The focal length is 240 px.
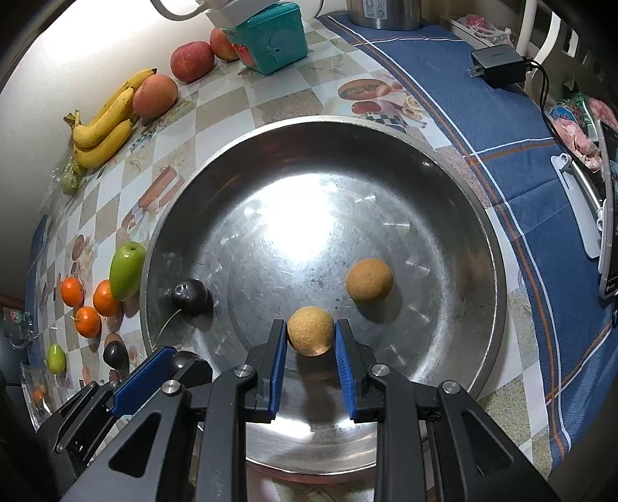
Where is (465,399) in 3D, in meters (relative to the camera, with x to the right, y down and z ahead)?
(0.054, 0.046, 0.058)

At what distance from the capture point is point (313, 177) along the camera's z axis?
0.168 metres

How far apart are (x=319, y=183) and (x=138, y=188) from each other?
22.1cm

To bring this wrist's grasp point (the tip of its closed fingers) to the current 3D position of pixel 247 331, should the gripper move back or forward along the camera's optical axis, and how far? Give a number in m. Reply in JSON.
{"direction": "forward", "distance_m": 0.027}

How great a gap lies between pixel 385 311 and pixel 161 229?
0.552ft

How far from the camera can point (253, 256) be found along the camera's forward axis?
0.167 m

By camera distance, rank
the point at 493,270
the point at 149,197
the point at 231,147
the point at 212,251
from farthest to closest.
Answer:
the point at 149,197 > the point at 212,251 > the point at 231,147 > the point at 493,270

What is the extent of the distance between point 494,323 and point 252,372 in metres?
0.121

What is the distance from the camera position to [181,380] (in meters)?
0.095

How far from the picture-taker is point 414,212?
146 mm

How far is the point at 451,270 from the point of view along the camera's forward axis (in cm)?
13.0

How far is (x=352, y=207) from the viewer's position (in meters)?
0.159

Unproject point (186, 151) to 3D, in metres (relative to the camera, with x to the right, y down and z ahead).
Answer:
(-0.130, -0.123, 0.210)

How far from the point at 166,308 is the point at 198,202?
84 millimetres

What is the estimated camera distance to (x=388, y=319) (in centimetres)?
13.9

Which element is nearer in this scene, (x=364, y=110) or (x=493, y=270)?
(x=493, y=270)

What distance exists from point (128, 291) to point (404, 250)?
0.742 ft

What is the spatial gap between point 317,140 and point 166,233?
0.430 feet

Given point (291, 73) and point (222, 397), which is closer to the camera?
point (222, 397)

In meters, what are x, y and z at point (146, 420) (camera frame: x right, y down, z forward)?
(-0.050, 0.048, 0.049)

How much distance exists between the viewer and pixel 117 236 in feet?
0.697

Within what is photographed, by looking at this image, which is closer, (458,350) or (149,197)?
(458,350)

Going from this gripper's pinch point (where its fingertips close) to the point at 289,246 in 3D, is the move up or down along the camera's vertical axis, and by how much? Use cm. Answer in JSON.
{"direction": "up", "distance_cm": 5.0}

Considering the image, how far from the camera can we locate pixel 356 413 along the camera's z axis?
0.067 m

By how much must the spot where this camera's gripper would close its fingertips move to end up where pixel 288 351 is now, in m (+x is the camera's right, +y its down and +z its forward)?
(-0.014, 0.020, 0.017)

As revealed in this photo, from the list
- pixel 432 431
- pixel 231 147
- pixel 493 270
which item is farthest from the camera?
pixel 231 147

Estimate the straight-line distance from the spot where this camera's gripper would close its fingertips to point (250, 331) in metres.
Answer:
0.049
